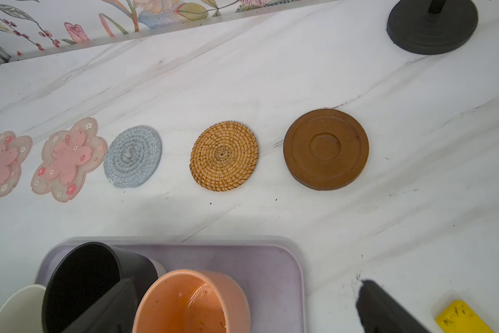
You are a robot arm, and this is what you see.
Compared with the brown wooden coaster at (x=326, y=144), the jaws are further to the left in the image.
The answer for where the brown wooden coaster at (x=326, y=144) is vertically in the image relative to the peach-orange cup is up.
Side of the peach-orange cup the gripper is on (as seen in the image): right
